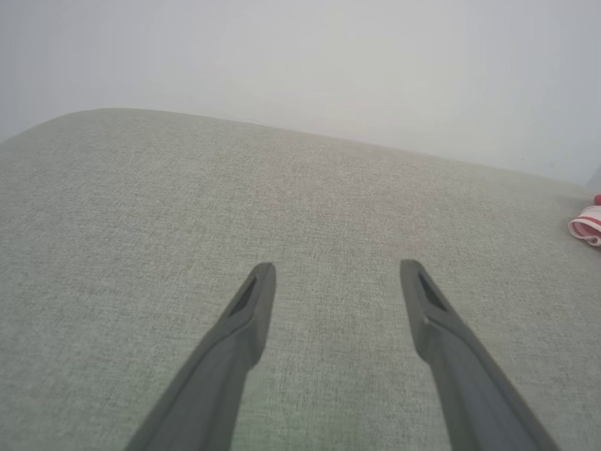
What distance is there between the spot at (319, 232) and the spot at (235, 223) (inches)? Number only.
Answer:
2.4
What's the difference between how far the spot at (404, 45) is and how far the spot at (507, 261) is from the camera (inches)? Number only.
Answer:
10.2
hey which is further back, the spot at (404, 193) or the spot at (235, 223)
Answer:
spot at (404, 193)
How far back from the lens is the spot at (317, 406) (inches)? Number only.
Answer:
5.9
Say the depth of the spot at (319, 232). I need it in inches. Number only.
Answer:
9.1
